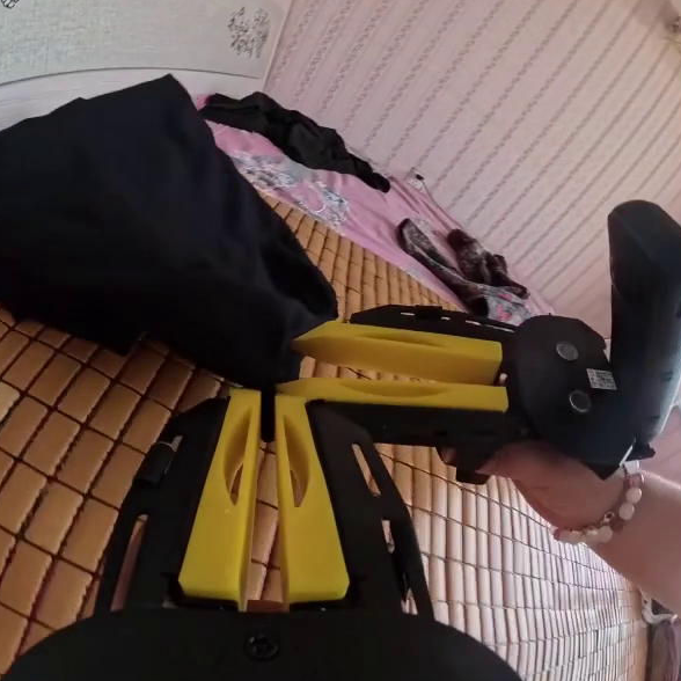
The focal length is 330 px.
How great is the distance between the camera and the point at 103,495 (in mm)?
134

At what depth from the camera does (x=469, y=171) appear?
1.472 metres

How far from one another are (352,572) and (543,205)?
6.478ft

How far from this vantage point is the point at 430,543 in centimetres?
24.4

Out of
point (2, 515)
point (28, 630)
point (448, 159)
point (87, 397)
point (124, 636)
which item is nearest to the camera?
point (124, 636)

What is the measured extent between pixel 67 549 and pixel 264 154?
2.616 ft

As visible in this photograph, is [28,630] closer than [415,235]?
Yes

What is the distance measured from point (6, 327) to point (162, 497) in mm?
213

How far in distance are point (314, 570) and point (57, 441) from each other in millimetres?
176

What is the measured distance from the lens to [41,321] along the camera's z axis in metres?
0.168

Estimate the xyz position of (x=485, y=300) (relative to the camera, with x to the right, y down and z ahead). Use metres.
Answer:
(0.303, -0.088, 0.655)

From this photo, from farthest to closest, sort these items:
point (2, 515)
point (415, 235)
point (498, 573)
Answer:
1. point (415, 235)
2. point (498, 573)
3. point (2, 515)

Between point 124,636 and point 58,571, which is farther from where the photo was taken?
point 58,571

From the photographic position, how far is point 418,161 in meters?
1.469

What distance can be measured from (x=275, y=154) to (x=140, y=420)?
0.752 meters

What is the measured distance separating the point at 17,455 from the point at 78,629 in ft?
0.521

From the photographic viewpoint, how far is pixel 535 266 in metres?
1.743

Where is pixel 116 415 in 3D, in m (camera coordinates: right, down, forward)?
(-0.140, 0.044, 0.168)

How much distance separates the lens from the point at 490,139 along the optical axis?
135.4 cm

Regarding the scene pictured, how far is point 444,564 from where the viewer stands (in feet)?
0.781

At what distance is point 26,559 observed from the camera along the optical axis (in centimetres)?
8.5

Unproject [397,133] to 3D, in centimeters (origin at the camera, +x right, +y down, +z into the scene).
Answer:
(30.2, -96.9, 139.1)

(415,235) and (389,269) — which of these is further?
(415,235)
